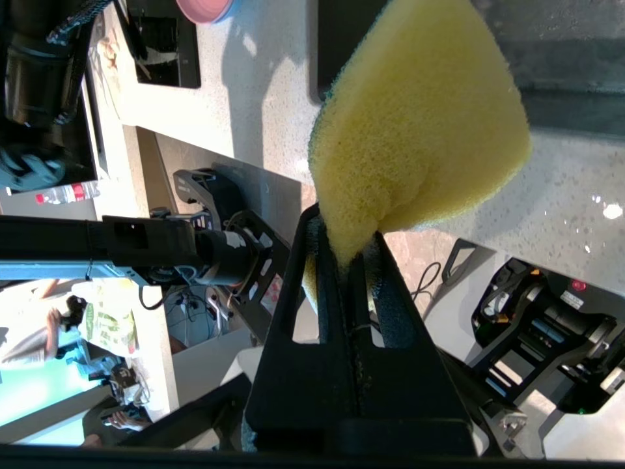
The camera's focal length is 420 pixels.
Range to point (245, 31)? [cm] No need to be exact. -> About 56 cm.
What's the camera's distance to point (603, 158)? [cm] No need to be exact. -> About 28 cm.
How far is it from point (603, 158) over to point (591, 445)? [cm] No need to be exact. -> About 96 cm.
